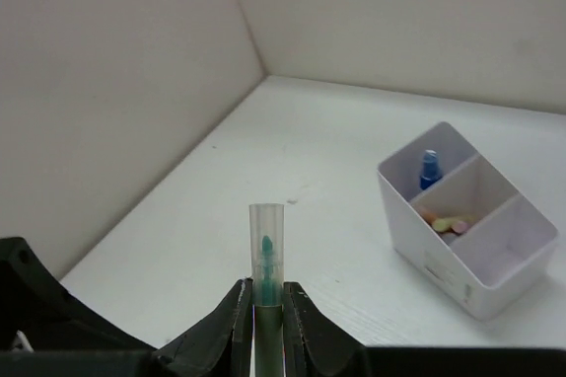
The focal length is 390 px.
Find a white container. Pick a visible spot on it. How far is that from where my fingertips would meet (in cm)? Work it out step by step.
Where the fingertips would meet: pixel (266, 289), depth ≈ 14.9 cm
White container: pixel (492, 263), depth ≈ 42.8 cm
Ahead = object depth − fingertip depth = 42.8 − 14.9 = 27.9 cm
Right of the fingertips ≈ 25.1 cm
Down from the fingertips ≈ 1.1 cm
Straight-line distance = √(ahead² + right² + down²) = √(27.9² + 25.1² + 1.1²) = 37.5 cm
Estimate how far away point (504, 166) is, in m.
0.507
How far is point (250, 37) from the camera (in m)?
0.800
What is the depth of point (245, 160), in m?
0.699
